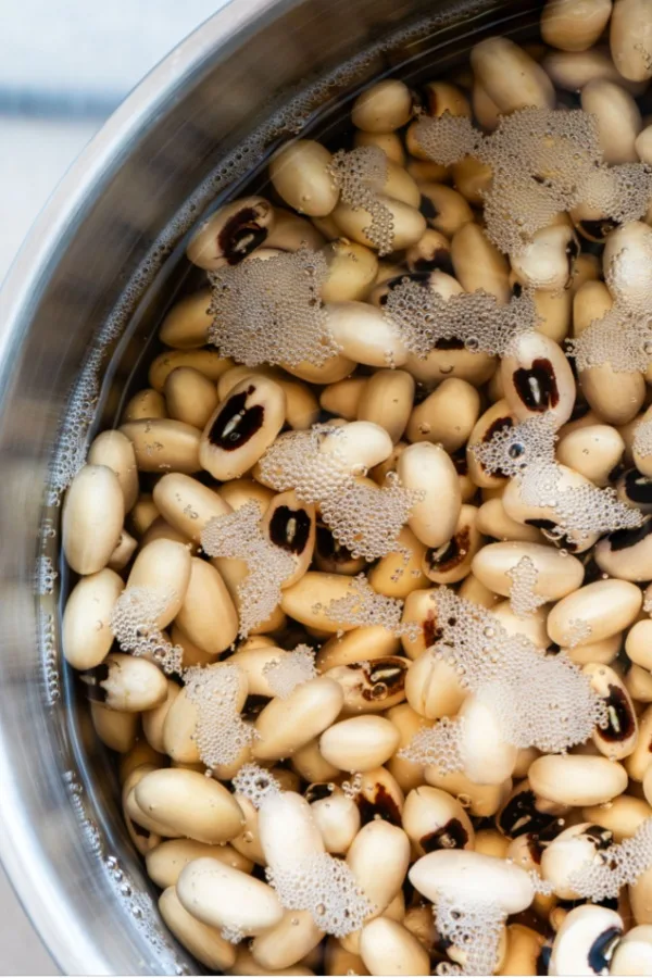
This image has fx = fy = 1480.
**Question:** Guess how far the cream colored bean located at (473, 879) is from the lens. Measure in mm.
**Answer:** The depth is 139 mm.

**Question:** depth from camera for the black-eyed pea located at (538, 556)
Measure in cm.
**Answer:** Somewhere near 14.5 cm.

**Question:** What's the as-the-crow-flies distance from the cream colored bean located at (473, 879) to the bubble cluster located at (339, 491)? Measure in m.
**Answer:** They're about 0.040 m apart.

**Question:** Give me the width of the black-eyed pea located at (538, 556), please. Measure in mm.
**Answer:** About 6 mm.

